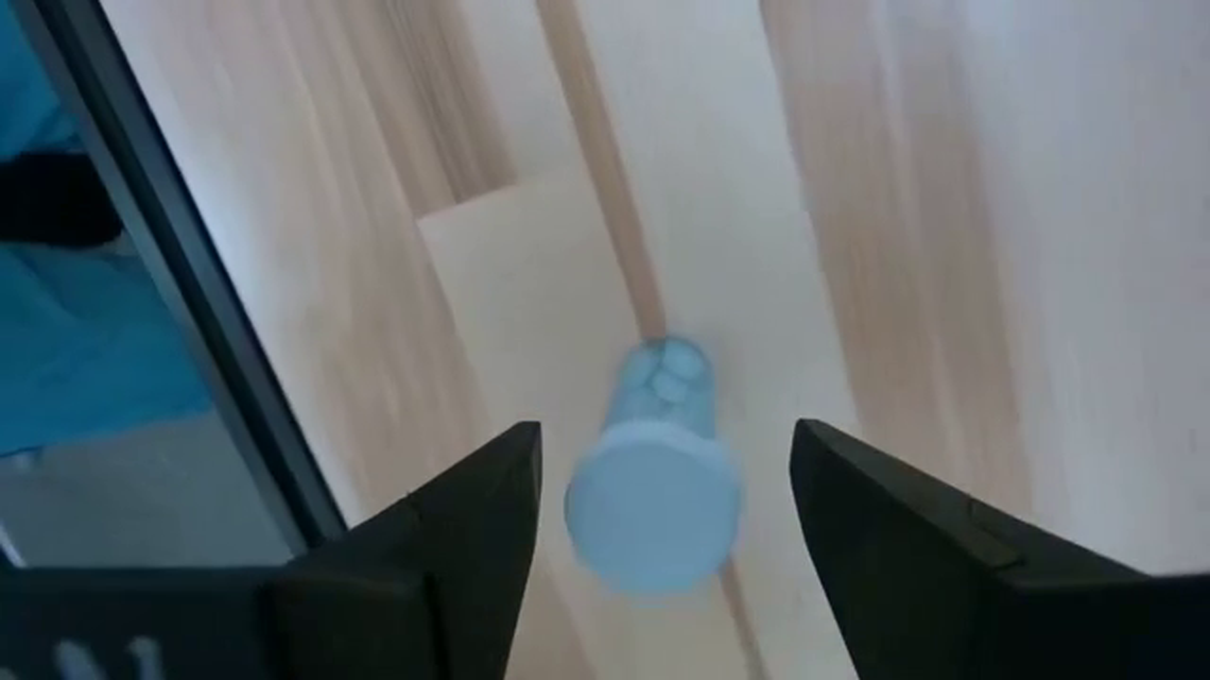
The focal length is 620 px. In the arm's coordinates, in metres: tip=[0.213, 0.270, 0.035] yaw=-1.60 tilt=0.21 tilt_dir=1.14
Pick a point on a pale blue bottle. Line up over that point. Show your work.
Pale blue bottle: at (656, 480)
Spot straight below the gripper: (672, 450)
Offset right in the image ≈ 0.000 m
Offset up in the image ≈ 0.004 m
Image right, in the arm's axes = (cos(yaw), sin(yaw)) = (cos(-1.60), sin(-1.60)) = (-0.029, -1.000)
Image up, in the arm's axes = (-sin(yaw), cos(yaw)) = (1.000, -0.029)
Move = offset right × image right + offset up × image up = 0.000 × (-0.029, -1.000) + 0.004 × (1.000, -0.029) = (0.004, 0.000) m
Target = tip + move = (0.213, 0.270) + (0.004, 0.000) = (0.217, 0.270) m
Length of the move = √(0.004² + 0.000²) = 0.004 m
Lined up to begin with (within 0.02 m)? 0.004 < 0.02, so yes
